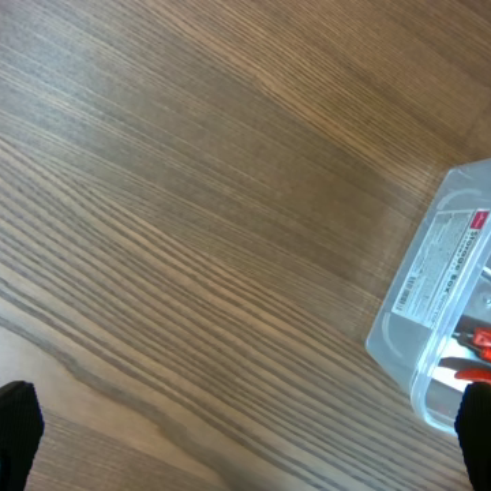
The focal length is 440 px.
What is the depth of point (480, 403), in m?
0.09
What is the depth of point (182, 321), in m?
0.32
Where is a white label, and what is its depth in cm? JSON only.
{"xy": [457, 225], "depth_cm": 28.5}
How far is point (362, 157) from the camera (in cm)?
33.0
